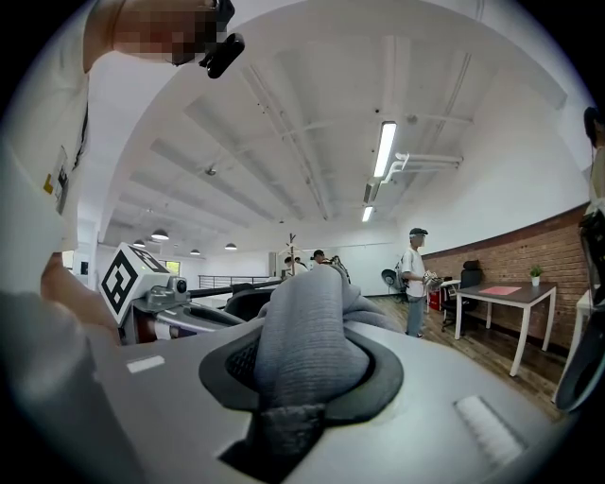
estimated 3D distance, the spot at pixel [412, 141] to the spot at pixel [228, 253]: 749cm
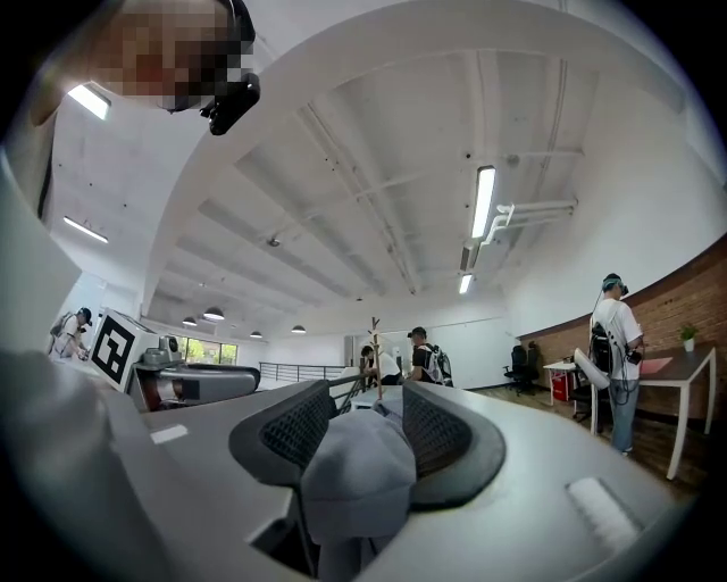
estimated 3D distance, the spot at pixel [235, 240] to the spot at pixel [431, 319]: 587cm
